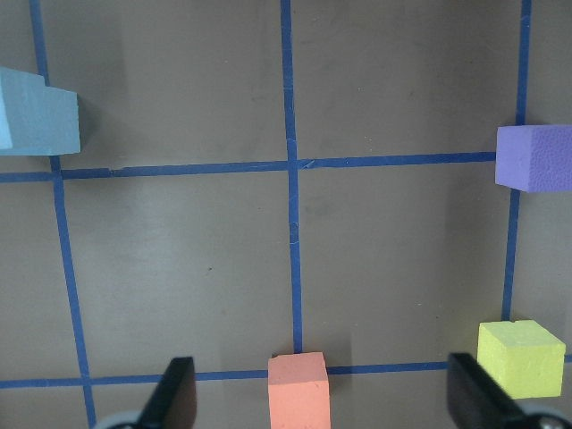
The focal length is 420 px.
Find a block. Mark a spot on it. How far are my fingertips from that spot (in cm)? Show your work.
Where the fingertips would meet: pixel (318, 365), depth ≈ 16.0 cm
Block: pixel (519, 353), depth ≈ 41.0 cm
Ahead = object depth - fingertip depth = 41.0 - 16.0 = 25.0 cm
Right of the fingertips ≈ 21.8 cm
Down from the fingertips ≈ 7.9 cm
Straight-line distance = sqrt(ahead^2 + right^2 + down^2) = sqrt(25.0^2 + 21.8^2 + 7.9^2) = 34.1 cm
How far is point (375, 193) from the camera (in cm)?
43.9
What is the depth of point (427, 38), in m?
0.411
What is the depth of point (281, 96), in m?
0.419
